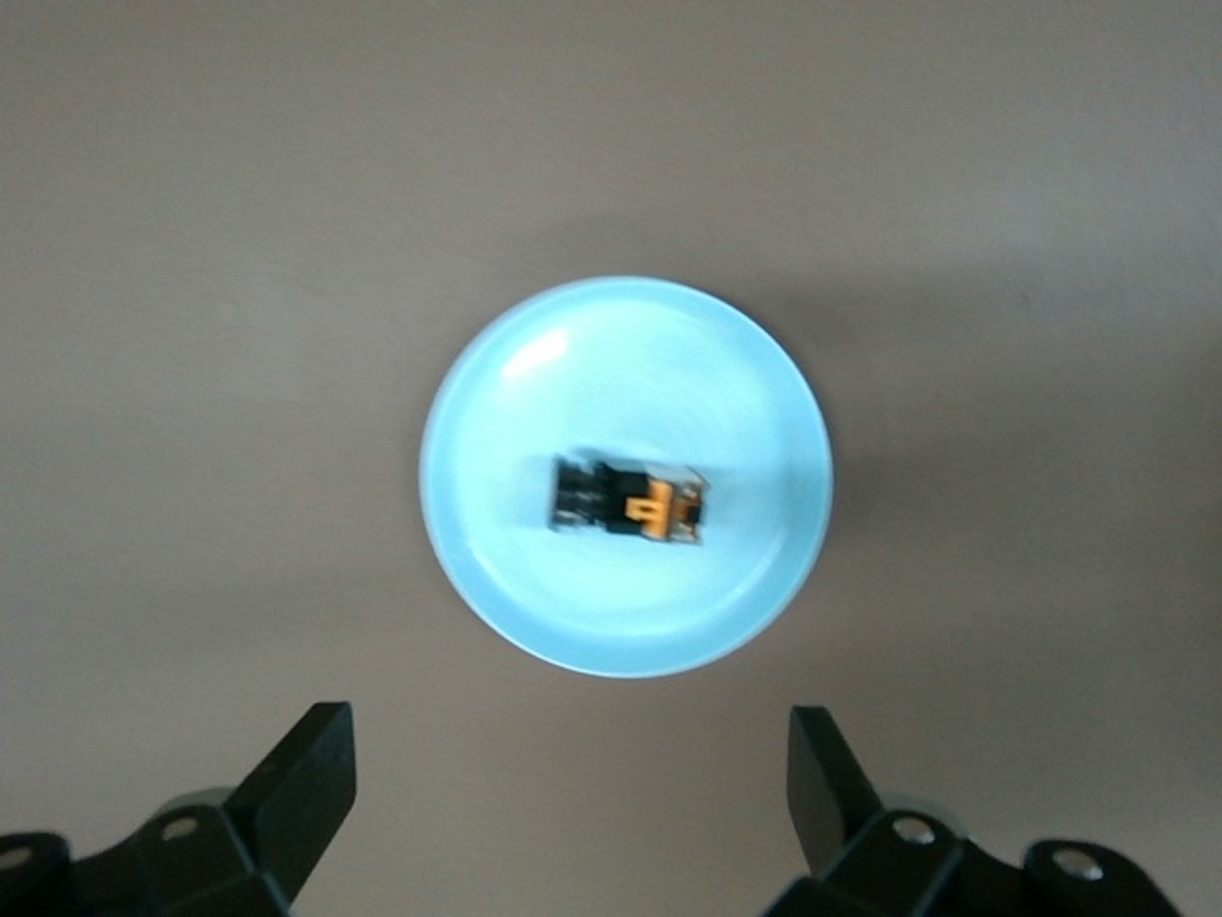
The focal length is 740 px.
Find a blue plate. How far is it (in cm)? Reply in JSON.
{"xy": [617, 367], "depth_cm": 34.1}
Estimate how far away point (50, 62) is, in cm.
32.5
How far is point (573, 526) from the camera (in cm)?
32.4
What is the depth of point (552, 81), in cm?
32.2
